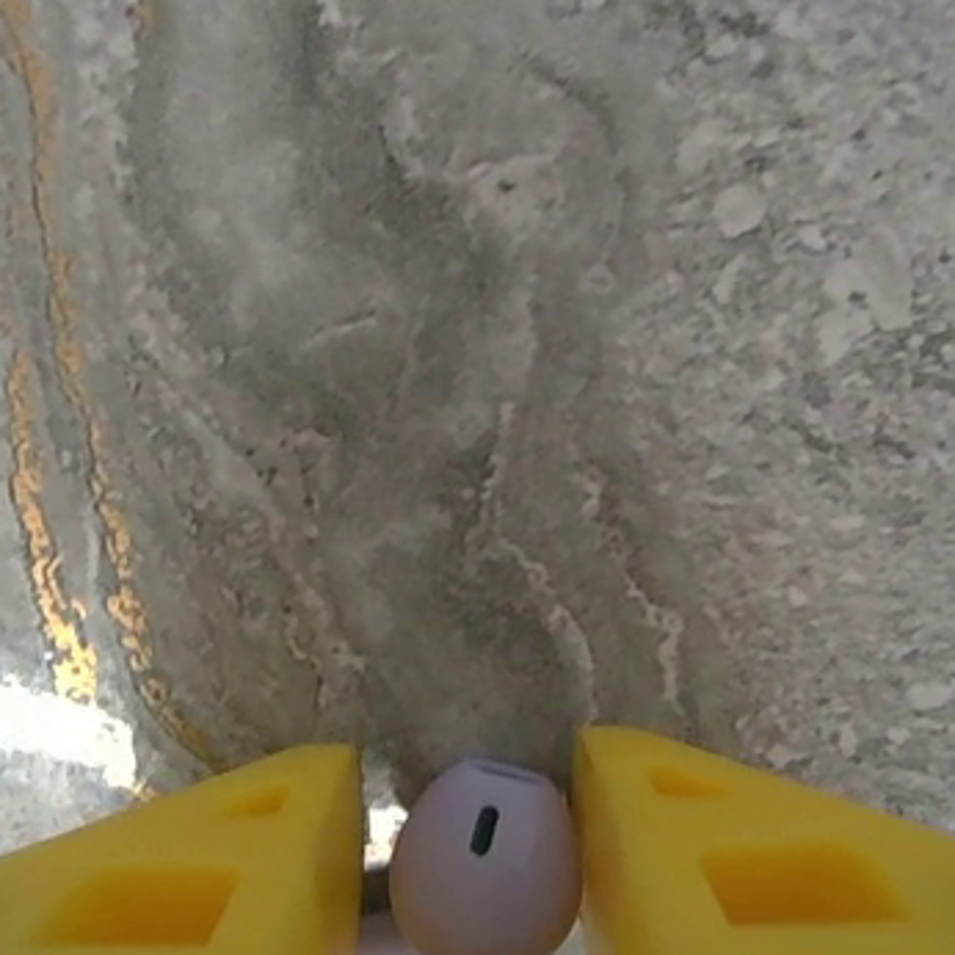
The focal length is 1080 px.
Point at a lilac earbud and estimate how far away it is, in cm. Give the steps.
Location: (487, 865)
Edges: (387, 870), (578, 870)
Span in pixels = 578 - 387 = 191 px
Real span ≈ 1.5 cm
Depth = focal length · real span / span in pixels = 1080 · 1.5 / 191 = 8.5 cm
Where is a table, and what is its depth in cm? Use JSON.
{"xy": [672, 131], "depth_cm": 8.2}
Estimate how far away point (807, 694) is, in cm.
9.3
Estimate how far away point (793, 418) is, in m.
0.087
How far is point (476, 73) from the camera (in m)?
0.081
